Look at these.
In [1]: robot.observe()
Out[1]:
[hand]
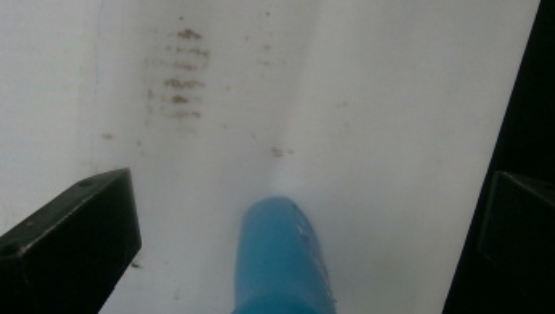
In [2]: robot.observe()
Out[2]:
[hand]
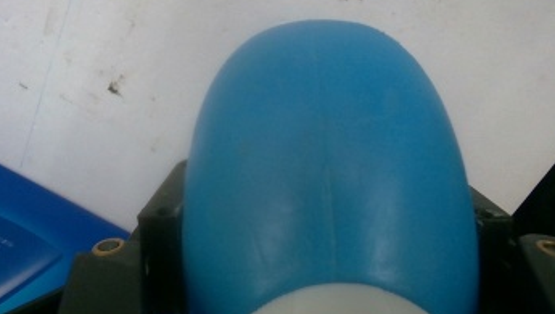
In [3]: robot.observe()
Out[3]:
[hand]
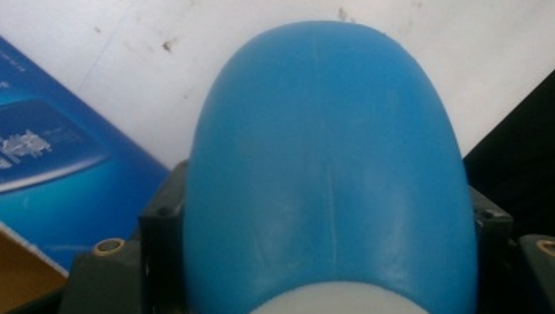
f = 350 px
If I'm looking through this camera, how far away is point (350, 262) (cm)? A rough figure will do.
~6 centimetres
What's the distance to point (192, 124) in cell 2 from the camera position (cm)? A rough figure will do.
~22 centimetres
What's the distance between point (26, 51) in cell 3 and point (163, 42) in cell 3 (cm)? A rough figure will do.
~12 centimetres
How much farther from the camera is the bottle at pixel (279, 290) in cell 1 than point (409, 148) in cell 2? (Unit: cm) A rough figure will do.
6 centimetres
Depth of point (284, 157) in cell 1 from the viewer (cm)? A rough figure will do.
~26 centimetres
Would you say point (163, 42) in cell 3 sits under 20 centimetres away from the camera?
no
